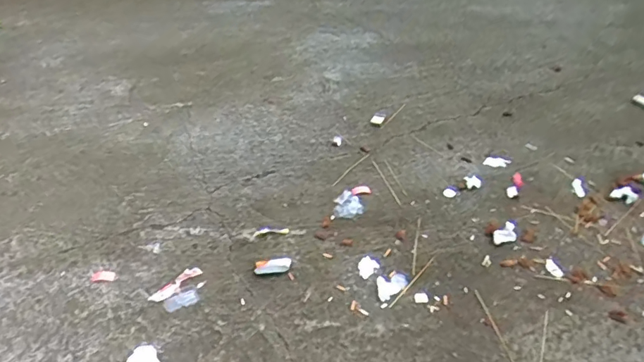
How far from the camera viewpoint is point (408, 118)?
2.910 m

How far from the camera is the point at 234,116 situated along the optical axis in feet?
9.586

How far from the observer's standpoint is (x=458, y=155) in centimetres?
247.5

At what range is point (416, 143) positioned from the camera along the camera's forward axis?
8.747ft

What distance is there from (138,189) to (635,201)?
7.282 ft

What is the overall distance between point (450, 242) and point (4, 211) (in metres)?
1.978

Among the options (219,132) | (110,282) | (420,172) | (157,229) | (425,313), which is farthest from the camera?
(219,132)

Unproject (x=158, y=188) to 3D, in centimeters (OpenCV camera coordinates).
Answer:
(-77.8, 3.5, 234.5)

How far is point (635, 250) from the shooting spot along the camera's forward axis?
73.90 inches

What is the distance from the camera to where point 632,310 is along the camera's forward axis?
166.3 centimetres

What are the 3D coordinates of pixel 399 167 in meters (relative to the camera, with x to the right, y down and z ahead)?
(0.385, -0.068, 2.440)

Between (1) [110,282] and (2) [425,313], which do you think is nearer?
(2) [425,313]

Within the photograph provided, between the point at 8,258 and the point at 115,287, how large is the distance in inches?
21.03

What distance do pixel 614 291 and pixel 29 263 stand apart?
221.3cm

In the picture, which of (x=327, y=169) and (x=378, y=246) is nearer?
(x=378, y=246)

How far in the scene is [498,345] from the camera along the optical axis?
1588 mm

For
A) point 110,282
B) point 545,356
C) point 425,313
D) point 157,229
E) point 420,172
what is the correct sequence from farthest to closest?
point 420,172
point 157,229
point 110,282
point 425,313
point 545,356

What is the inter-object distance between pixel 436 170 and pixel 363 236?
1.998 ft

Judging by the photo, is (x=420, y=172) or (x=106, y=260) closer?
(x=106, y=260)

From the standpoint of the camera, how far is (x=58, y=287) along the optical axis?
187.2 centimetres

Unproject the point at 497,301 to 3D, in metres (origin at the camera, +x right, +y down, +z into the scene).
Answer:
(0.611, 0.418, 1.717)

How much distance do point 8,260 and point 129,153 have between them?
0.825 metres

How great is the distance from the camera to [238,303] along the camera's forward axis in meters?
1.760
